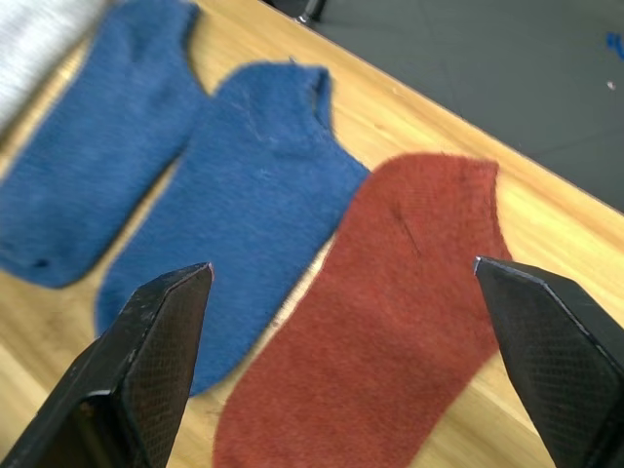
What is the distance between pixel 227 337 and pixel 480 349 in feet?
0.372

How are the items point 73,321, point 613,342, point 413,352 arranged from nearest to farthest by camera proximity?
point 613,342, point 413,352, point 73,321

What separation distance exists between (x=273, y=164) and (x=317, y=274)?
5.9 centimetres

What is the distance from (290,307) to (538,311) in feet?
0.391

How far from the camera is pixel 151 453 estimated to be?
2.56 inches

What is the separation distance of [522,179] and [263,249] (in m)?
0.128

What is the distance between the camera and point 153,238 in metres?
0.191

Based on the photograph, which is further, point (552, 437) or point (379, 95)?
point (379, 95)

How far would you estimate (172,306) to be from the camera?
76 mm

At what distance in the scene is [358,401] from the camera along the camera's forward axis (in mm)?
165

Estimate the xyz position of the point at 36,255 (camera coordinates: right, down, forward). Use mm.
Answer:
(-145, 10, 198)

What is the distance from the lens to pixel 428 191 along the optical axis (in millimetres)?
178

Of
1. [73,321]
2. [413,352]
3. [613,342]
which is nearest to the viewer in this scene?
[613,342]

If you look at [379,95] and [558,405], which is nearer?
[558,405]

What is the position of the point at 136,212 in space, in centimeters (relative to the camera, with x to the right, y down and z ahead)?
(-9.5, -1.3, 20.4)

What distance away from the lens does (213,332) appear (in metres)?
0.179

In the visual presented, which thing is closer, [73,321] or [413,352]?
[413,352]

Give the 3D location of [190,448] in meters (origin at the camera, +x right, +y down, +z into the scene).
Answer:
(-0.058, 0.100, 0.179)

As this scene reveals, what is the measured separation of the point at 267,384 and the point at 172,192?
106 mm

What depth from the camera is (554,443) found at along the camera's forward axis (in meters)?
0.071

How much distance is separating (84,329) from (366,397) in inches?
5.84

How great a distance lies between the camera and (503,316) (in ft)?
0.294

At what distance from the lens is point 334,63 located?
0.197 metres
